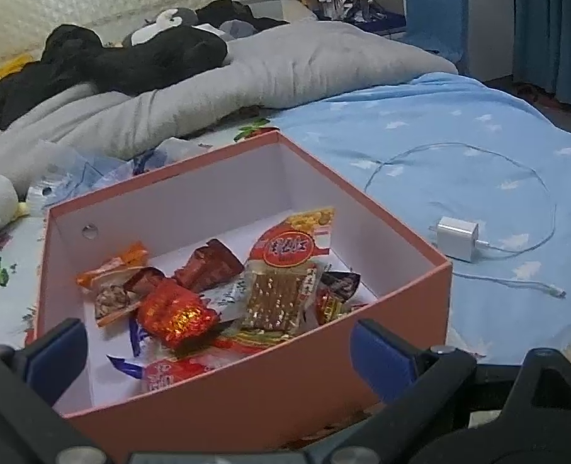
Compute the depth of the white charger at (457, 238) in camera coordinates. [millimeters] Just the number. 499
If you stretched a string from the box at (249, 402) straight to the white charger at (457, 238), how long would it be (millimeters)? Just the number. 312
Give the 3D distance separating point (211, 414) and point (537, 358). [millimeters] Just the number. 244
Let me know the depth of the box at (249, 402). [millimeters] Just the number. 297
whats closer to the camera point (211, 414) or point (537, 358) point (537, 358)
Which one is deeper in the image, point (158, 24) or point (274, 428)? point (158, 24)
